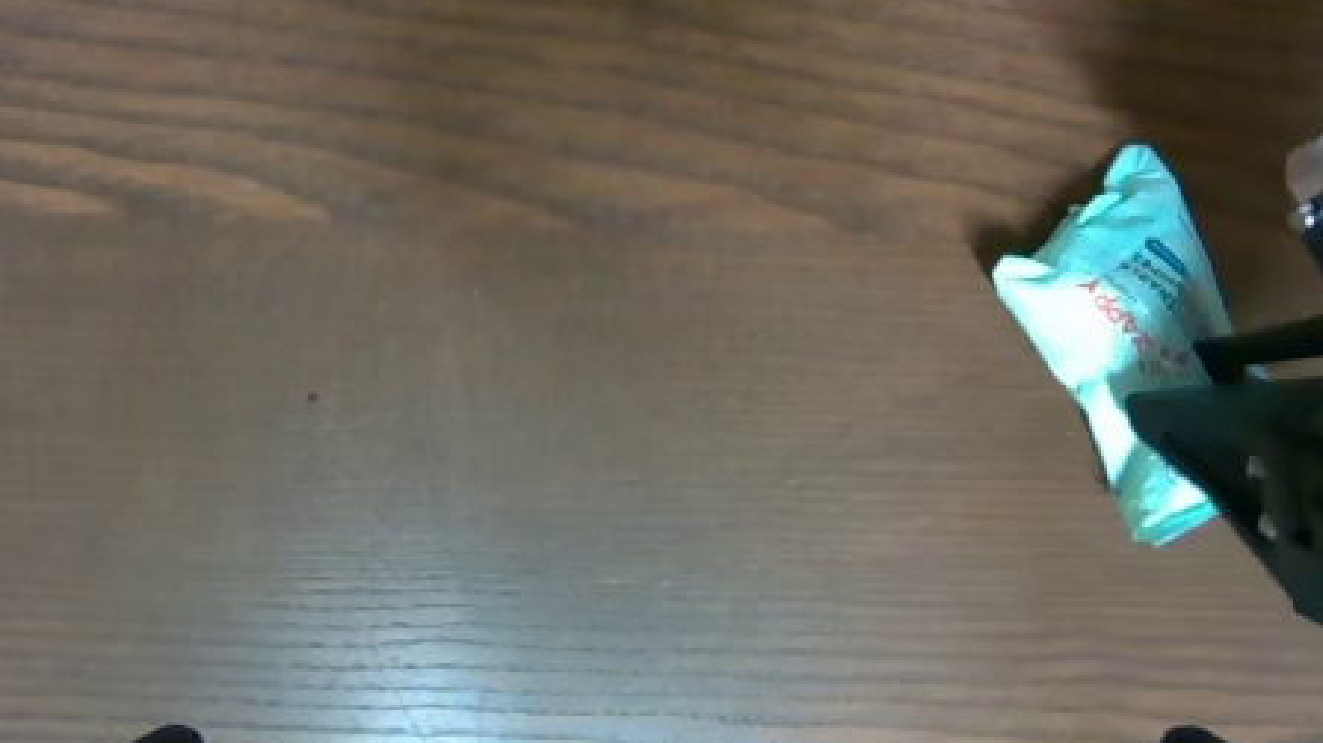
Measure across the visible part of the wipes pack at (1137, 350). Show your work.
True span ≈ 6.1 cm
Edge pixels: (1067, 389), (1225, 302)
Span in pixels = √((1225 - 1067)² + (389 - 302)²) = 180 px
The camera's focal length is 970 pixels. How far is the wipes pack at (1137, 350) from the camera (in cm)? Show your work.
Depth = focal length · true span / span in pixels = 970 · 6.1 / 180 = 32.9 cm
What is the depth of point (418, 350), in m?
0.304
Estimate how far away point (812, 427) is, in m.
0.324
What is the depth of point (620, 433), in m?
0.315
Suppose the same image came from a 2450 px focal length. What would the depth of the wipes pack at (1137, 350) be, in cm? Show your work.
Depth = focal length · true span / span in pixels = 2450 · 6.1 / 180 = 83.0 cm
